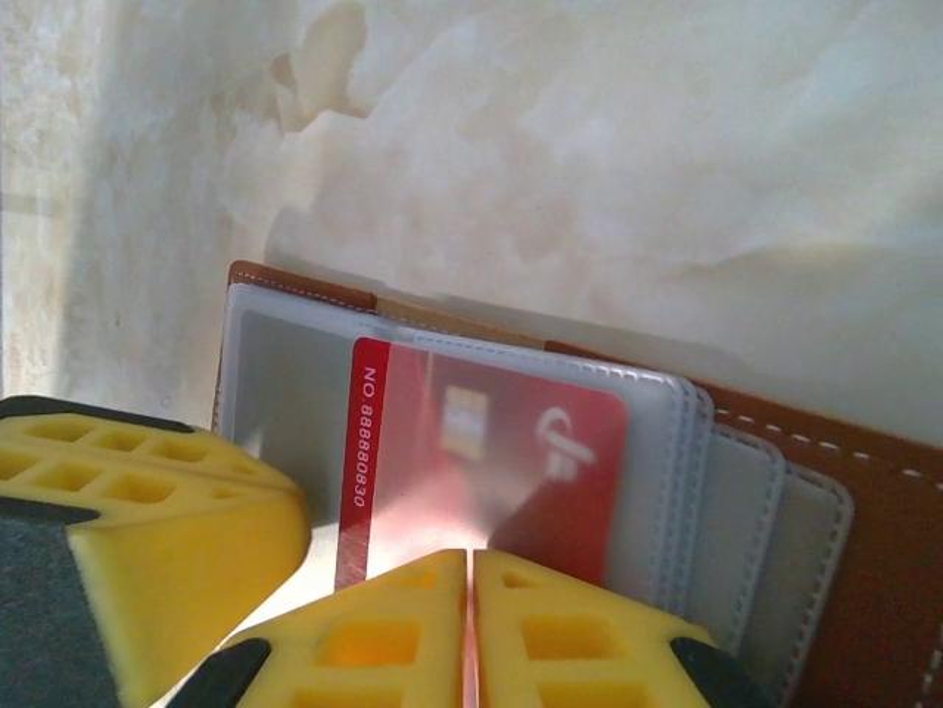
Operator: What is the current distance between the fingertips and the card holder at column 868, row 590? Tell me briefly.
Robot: The card holder at column 868, row 590 is located 2.1 in from the end effector's fingertips.
